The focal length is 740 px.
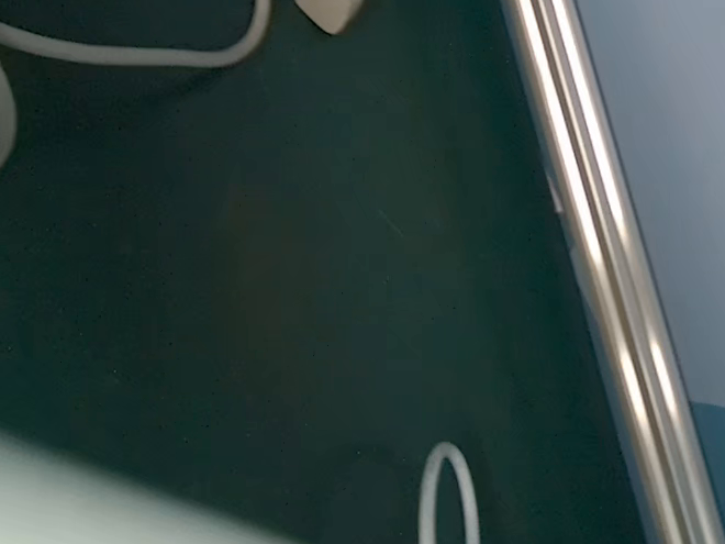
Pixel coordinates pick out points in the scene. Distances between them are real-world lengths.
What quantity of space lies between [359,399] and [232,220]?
0.12 m

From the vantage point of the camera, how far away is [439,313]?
0.48 meters

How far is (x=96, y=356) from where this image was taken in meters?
0.40

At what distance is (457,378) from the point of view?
1.570 ft

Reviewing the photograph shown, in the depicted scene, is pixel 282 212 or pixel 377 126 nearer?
pixel 282 212

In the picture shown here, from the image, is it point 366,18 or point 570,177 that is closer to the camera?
point 570,177

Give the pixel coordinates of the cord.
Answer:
(57,535)

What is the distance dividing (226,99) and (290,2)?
0.07m

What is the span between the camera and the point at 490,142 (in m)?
0.52

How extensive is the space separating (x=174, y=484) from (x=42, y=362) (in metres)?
0.08

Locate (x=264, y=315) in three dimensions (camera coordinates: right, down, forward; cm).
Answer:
(-4.5, 2.0, 43.4)

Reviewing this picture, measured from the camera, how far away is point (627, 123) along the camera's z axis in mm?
476

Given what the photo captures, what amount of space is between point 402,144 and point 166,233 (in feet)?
0.49

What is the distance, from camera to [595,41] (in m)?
0.48

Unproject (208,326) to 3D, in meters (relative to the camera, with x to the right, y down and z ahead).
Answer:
(-0.070, 0.023, 0.421)

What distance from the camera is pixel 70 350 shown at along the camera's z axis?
15.59 inches

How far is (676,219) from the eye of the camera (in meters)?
0.46
